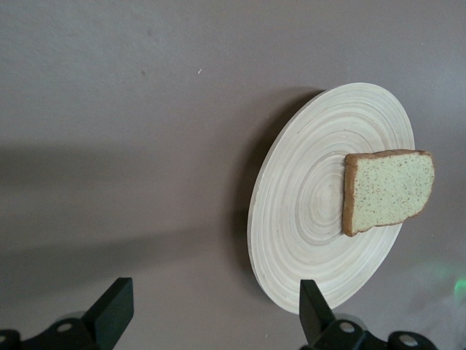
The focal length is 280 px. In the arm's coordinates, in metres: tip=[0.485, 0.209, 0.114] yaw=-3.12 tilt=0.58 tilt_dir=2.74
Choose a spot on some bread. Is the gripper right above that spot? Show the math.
Bread: pixel (387, 182)
Where the gripper would land: (157, 211)
Offset right in the picture: about 0.305 m
Offset up in the picture: about -0.020 m, after correcting for the viewing angle (in raw pixels, the point is above the landing spot)
Picture right, in the arm's axes = (cos(yaw), sin(yaw)) = (cos(-3.12), sin(-3.12)) = (-1.000, -0.022)
Picture up, in the arm's axes = (-sin(yaw), cos(yaw)) = (0.022, -1.000)
Move = offset right * picture right + offset up * picture up = 0.305 * (-1.000, -0.022) + (-0.020) * (0.022, -1.000) = (-0.305, 0.013) m
Target = tip + move = (0.485, 0.209) + (-0.305, 0.013) = (0.180, 0.222) m
Length of the move = sqrt((-0.305)^2 + 0.013^2) = 0.305 m
Lined up (within 0.02 m)? 0.305 >= 0.02, so no
